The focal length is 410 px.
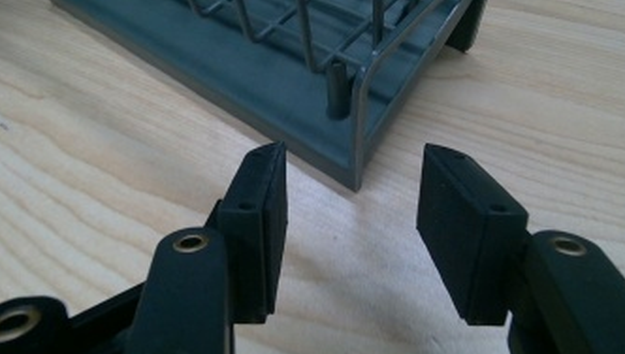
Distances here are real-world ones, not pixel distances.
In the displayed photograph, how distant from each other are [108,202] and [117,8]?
0.11 m

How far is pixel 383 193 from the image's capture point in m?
0.16

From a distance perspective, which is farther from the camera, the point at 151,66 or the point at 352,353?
the point at 151,66

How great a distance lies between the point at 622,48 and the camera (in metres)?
0.18

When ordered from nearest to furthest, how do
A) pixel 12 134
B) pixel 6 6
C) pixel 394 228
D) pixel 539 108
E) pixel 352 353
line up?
pixel 352 353
pixel 394 228
pixel 539 108
pixel 12 134
pixel 6 6

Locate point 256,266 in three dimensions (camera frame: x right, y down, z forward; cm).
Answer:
(-1.0, 1.7, 7.7)

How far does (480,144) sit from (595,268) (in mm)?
106

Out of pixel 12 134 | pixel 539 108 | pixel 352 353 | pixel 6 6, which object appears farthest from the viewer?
pixel 6 6

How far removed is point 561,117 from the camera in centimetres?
16.6

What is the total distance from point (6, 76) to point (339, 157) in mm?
192

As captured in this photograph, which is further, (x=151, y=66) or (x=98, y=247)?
(x=151, y=66)

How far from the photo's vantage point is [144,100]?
0.642 ft

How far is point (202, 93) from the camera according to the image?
18.8 centimetres

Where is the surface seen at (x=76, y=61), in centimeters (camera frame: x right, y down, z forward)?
(-12.6, -6.2, 21.7)

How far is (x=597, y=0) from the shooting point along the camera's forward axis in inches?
7.94

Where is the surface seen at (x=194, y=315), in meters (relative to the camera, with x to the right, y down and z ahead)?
(-0.016, 0.019, 0.056)

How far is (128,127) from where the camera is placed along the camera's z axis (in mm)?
188

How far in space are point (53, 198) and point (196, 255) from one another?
13.6 cm

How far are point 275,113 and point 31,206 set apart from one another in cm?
10.9

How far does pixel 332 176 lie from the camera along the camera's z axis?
158 millimetres

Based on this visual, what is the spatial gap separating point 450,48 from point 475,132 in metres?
0.05

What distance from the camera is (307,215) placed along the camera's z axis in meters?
0.15

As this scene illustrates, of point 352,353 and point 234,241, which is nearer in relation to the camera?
point 234,241
